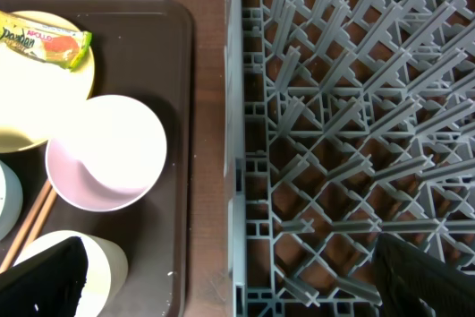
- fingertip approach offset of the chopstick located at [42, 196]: 19.4 centimetres
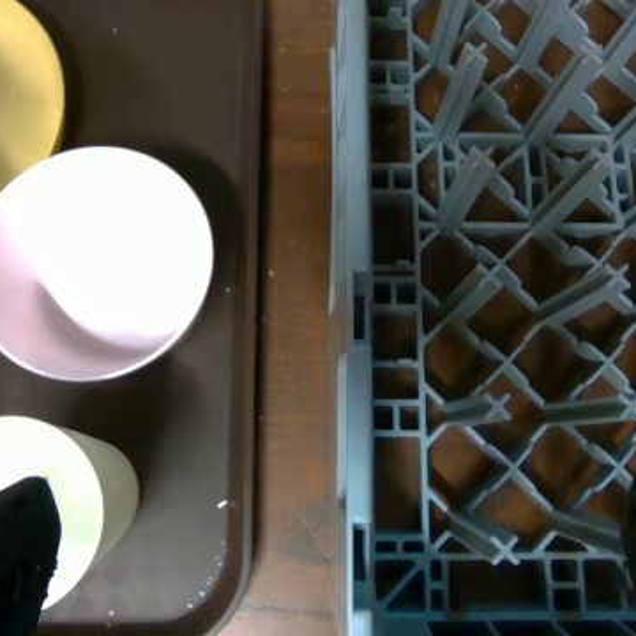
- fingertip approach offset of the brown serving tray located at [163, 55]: 31.5 centimetres
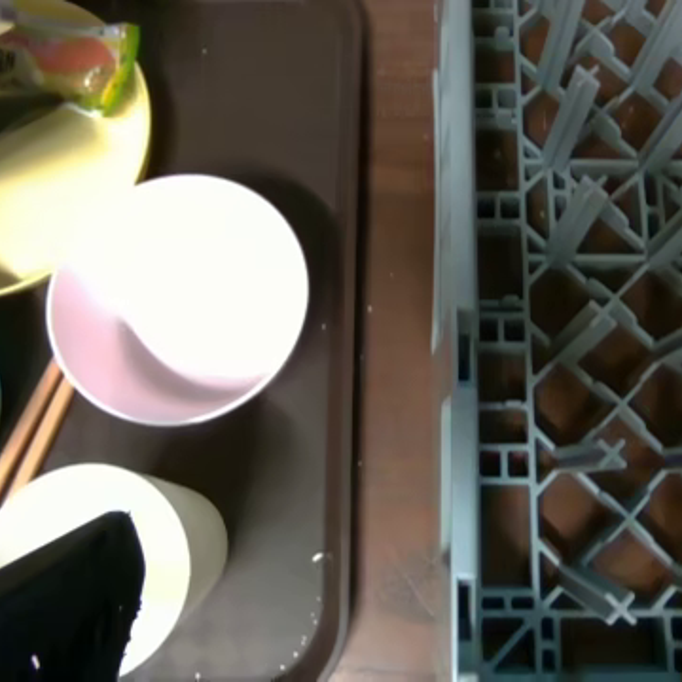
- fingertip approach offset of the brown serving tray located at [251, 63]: 32.1 centimetres
